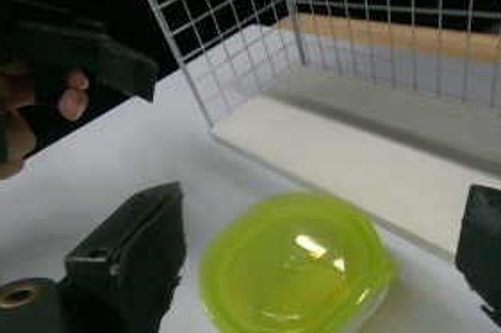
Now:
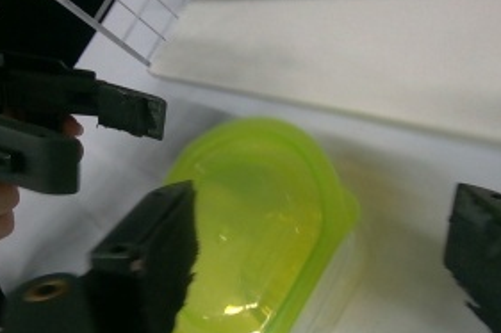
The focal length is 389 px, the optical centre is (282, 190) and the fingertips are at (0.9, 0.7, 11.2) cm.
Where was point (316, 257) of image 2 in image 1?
[353, 302]
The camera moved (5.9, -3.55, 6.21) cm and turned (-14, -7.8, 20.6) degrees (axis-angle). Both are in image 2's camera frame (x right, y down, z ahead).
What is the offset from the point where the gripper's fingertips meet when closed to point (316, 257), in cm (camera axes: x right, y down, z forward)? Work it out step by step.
In image 1: (353, 302)
Lens distortion: small
Corrected for the turn = (353, 302) rotated by (14, 7.8, -20.6) degrees = (424, 167)
Parallax in x = 424 - 316 = 108 px
Pixels from centre = 424 - 282 = 142 px
Depth = (focal length * move right - pixels from centre * move ahead) / parallax = (389 * 5.9 - 142 * 6.21) / 108 = (2295.1 - 881.82) / 108 = 1413.28 / 108 = 13.1 cm
Right of the camera = (x - centre x) * depth / focal length = (316 - 282) * 13.1 / 389 = 1.1 cm
Down from the camera = (y - centre y) * depth / focal length = (257 - 190) * 13.1 / 389 = 2.3 cm
From the fingertips = (right, down, depth) - fingertips = (1.1, 2.3, 13.1) - (0.9, 0.7, 11.2) = (0.2, 1.6, 1.9) cm
Between the fingers? no
